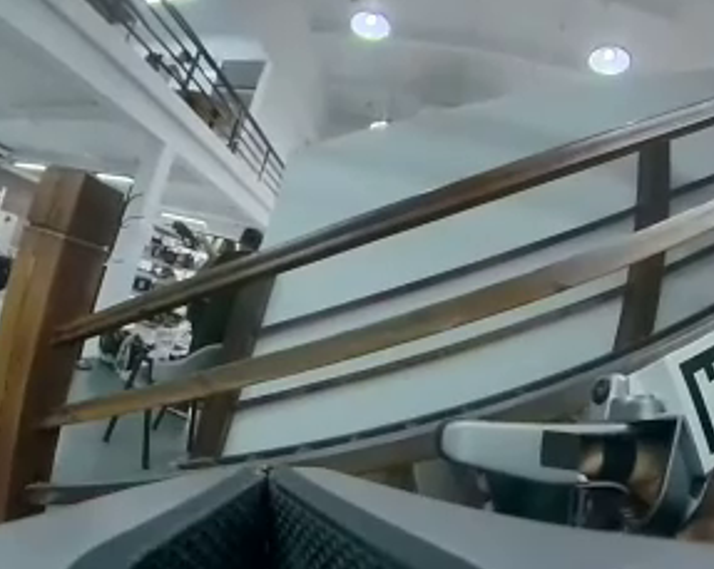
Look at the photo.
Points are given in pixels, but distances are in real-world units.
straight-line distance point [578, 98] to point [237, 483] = 3.0 metres.
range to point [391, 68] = 5.6 metres.
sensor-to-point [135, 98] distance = 2.8 metres.
